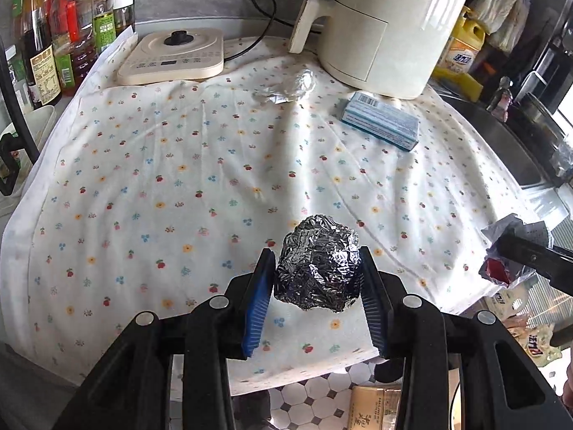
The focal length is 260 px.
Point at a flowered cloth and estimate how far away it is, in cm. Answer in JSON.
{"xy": [189, 174], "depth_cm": 22.2}
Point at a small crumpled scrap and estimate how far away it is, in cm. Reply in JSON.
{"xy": [291, 88], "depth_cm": 31.1}
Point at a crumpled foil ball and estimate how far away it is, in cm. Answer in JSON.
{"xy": [319, 263], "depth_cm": 10.1}
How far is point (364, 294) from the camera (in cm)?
9.9
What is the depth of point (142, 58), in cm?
30.0
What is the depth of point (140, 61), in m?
0.29
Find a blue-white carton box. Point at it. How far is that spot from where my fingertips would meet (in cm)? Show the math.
Where the fingertips would meet: pixel (313, 256), depth ≈ 13.1 cm
Blue-white carton box: pixel (381, 119), depth ≈ 32.2 cm
Forward = object depth − fingertip depth = 32.2 − 13.1 = 19.1 cm
Right of the fingertips ≈ 8.9 cm
Down from the fingertips ≈ -12.7 cm
Distance = √(forward² + right² + down²) = √(19.1² + 8.9² + (-12.7)²) = 24.6 cm
